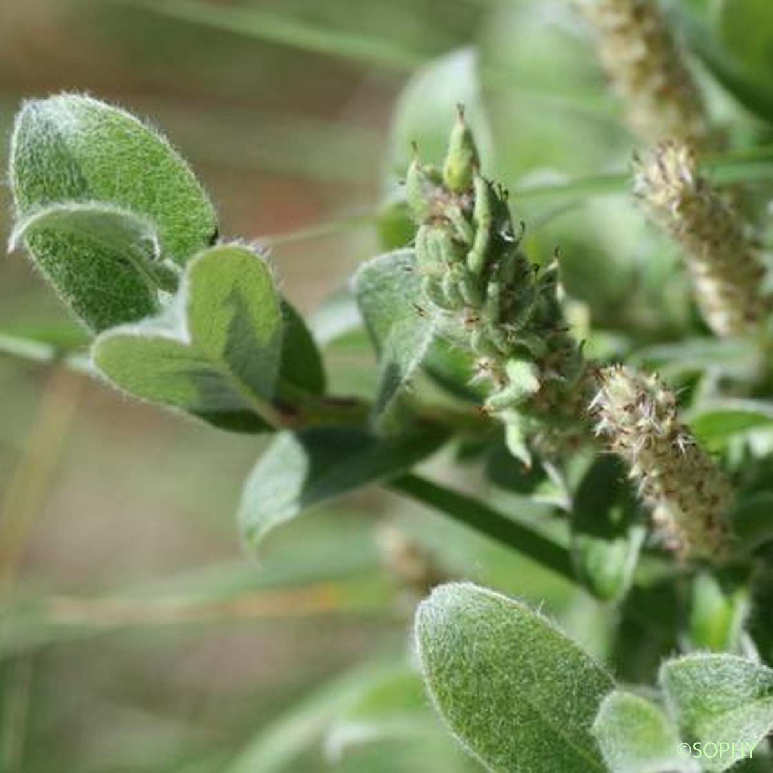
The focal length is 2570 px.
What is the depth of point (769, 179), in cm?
19.4
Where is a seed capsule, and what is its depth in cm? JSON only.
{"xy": [460, 157], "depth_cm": 14.8}
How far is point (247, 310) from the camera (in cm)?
15.9
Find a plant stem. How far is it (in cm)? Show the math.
Position in the image: (488, 522)
Edges: (397, 478), (573, 569)
Size in the image = √((573 - 397)² + (569 - 478)²) = 198 px
Real size ≈ 1.4 cm
Depth = focal length × real size / size in the image = 2570 × 1.4 / 198 = 18.2 cm
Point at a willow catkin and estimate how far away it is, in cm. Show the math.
Position in the image: (492, 292)
Edges: (458, 116), (554, 425)
Size in the image = √((554 - 458)² + (425 - 116)²) = 324 px
Real size ≈ 1.9 cm
Depth = focal length × real size / size in the image = 2570 × 1.9 / 324 = 15.1 cm
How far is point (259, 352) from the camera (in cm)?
16.3
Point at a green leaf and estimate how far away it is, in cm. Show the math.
Position in the image: (107, 169)
Edges: (16, 124), (216, 221)
Size in the image = √((216 - 16)² + (221 - 124)²) = 222 px
Real size ≈ 1.4 cm
Depth = focal length × real size / size in the image = 2570 × 1.4 / 222 = 16.2 cm
